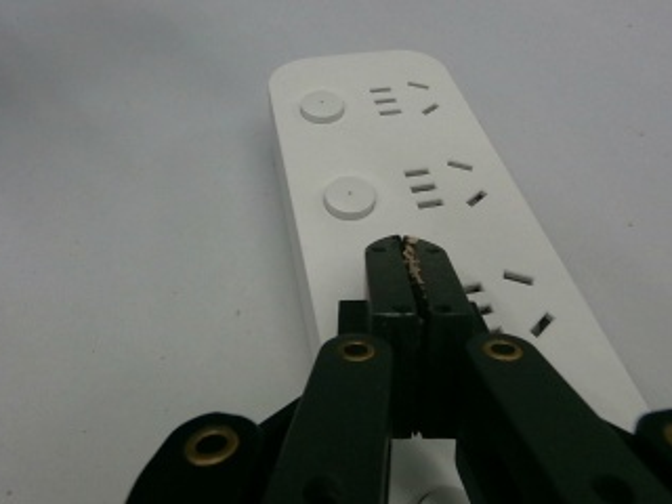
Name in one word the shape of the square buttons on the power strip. Round
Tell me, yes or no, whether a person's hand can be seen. No, no hand is visible.
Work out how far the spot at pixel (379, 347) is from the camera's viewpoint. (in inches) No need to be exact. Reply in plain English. It's 3 in away.
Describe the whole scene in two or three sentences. A white power strip with slotted sockets and round buttons lies on a plain, pale grey surface. A black two-jawed gripper with brass-coloured rings at its joints reaches in from the bottom and covers part of the strip.
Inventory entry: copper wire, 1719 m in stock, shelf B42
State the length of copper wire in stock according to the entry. The entry lists 1719 m of copper wire in stock.
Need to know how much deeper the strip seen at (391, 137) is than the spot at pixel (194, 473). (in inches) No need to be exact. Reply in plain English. Around 4 in, I think.
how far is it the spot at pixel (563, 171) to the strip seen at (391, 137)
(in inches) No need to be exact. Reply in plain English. roughly 3 in
